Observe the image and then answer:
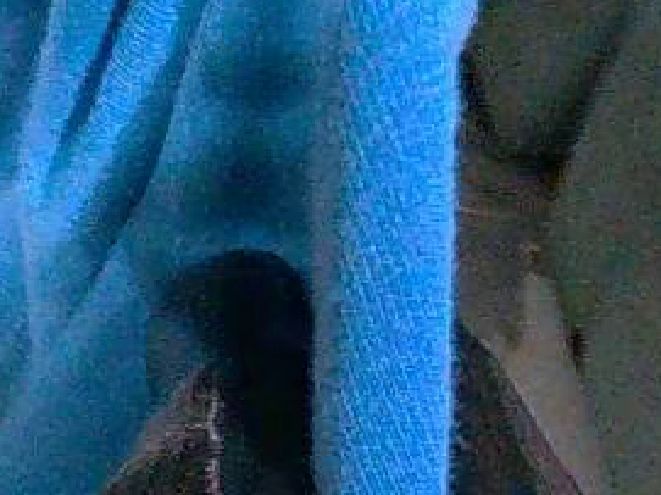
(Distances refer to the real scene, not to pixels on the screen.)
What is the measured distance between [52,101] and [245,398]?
0.203ft

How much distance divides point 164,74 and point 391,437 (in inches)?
2.27

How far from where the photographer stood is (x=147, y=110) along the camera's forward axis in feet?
0.356

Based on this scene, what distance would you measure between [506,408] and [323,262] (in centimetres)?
1.8

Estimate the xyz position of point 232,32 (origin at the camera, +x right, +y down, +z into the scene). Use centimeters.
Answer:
(-0.9, -2.0, 9.2)

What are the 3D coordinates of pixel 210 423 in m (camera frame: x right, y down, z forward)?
(-0.008, 0.012, 0.067)

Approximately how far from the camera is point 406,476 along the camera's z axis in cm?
6.2

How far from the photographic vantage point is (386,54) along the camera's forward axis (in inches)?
2.74

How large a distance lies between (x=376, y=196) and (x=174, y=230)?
42mm

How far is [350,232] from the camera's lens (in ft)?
0.215

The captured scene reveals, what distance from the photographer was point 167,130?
0.349 feet

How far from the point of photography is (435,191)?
0.219ft

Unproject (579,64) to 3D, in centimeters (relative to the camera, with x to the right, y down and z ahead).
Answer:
(23.6, -17.5, 98.4)

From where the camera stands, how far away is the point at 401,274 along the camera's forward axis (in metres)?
0.064

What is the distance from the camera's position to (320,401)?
65 millimetres

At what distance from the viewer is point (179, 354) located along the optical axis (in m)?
0.088
